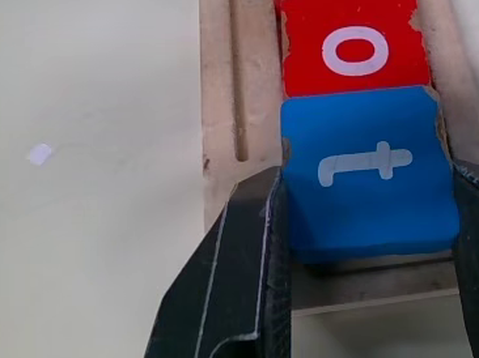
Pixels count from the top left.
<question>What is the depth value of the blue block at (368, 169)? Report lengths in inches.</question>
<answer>I'd estimate 4 in.</answer>
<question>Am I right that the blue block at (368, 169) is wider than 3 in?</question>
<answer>Nope</answer>
